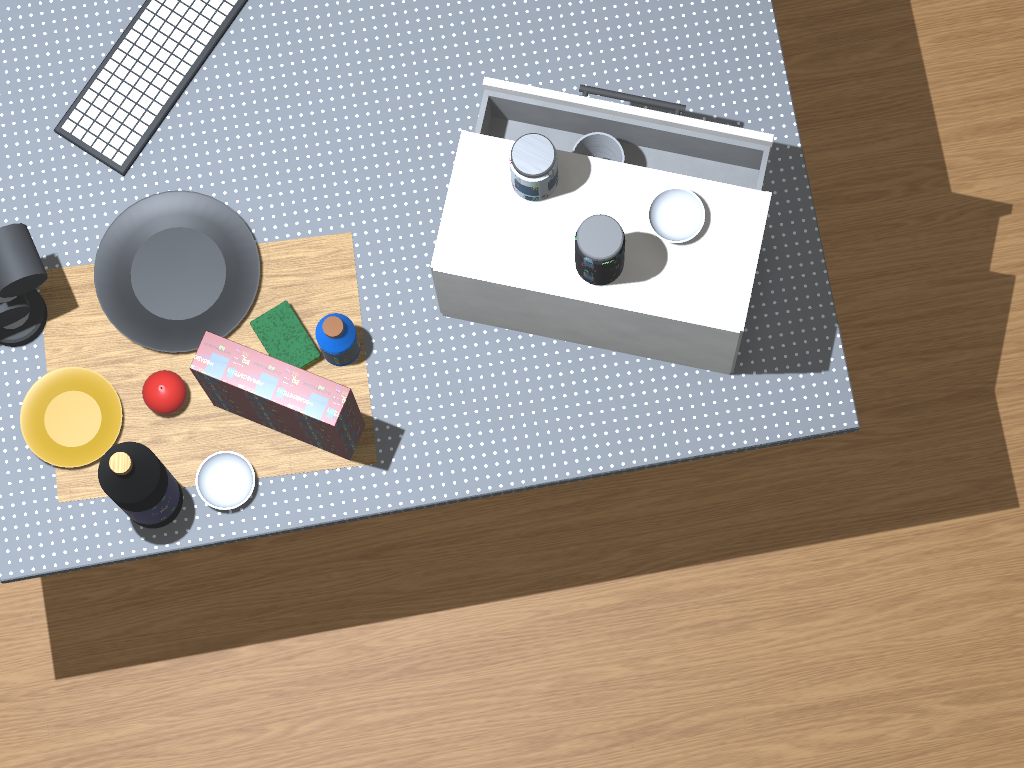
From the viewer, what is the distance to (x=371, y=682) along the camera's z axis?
188.45 inches

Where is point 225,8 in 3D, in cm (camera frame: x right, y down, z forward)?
(-44.0, -57.6, 434.9)

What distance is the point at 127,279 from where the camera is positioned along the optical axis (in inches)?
168.37

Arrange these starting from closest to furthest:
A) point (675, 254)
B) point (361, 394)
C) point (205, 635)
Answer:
point (675, 254)
point (361, 394)
point (205, 635)

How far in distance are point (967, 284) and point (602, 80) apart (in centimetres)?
91.3

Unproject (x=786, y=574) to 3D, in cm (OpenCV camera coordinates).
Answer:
(46.5, 32.3, 480.6)

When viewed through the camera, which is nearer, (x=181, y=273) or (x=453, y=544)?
(x=181, y=273)

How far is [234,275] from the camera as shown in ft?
14.012

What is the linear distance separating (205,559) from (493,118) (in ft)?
3.552

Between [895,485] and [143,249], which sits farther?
[895,485]

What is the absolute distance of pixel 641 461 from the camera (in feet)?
13.801

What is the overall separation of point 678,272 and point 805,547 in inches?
38.71

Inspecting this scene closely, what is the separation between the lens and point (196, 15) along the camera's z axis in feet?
14.266

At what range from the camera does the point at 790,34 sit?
500.0 centimetres

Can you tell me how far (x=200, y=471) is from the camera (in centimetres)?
420.0

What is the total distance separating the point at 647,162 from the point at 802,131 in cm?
88.3

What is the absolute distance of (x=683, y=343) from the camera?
4.092m
